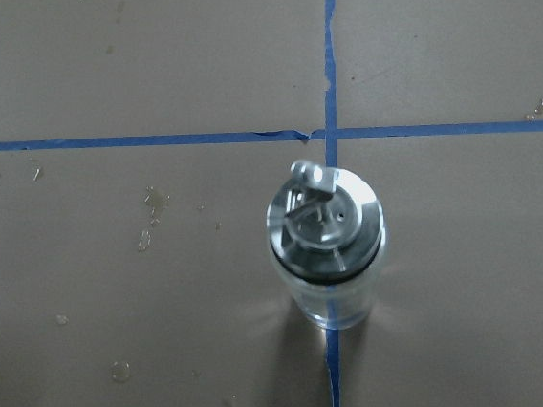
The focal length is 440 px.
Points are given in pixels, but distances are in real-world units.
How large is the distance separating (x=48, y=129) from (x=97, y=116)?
0.05 m

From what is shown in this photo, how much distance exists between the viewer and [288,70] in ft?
1.40

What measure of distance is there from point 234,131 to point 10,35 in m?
0.29

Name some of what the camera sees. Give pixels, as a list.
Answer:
- bottle cap [325, 226]

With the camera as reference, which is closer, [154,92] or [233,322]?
[233,322]

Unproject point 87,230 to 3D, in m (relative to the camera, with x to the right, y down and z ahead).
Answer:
(-0.163, 0.024, 0.393)

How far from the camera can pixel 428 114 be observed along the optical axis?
388 millimetres

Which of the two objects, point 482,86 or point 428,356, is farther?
point 482,86

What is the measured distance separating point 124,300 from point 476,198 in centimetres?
29.9

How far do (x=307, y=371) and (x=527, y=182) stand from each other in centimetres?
23.1

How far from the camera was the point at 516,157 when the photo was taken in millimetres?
363

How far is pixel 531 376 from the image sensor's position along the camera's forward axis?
0.30 m

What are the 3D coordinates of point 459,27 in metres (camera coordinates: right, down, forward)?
(0.177, -0.167, 0.416)

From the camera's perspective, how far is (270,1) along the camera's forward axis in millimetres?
459

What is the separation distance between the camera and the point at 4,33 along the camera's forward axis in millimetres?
494

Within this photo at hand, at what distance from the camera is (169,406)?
331mm

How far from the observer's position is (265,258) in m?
0.36

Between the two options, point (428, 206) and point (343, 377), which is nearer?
point (343, 377)
